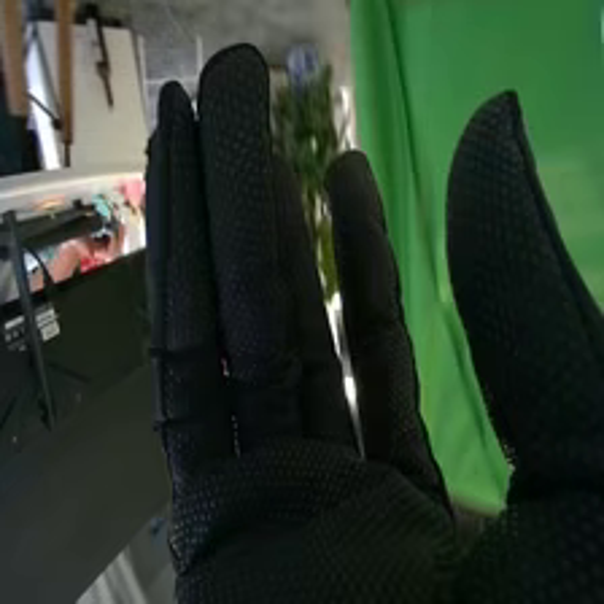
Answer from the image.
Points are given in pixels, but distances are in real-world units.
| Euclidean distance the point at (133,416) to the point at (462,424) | 1214 millimeters |
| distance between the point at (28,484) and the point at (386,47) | 1283 millimeters |
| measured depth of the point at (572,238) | 913 millimeters |
